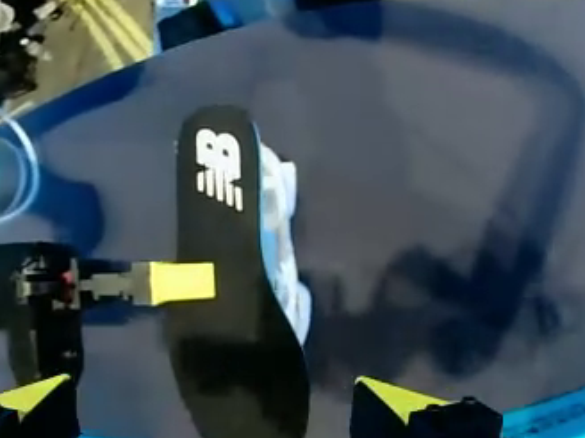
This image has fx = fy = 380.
measured depth of the surface at <179, 68> (millimetres) = 578
closest to lens, the surface at <368, 72> or the surface at <444, 289> = surface at <444, 289>
the surface at <345, 237> → the surface at <179, 68> length (millimetres) = 386
farther target (the surface at <345, 237>, the surface at <437, 410>) = surface at <345, 237>
the surface at <477, 264> distance from lens (millimetres) = 454
depth at the surface at <432, 276> (millimetres) = 460
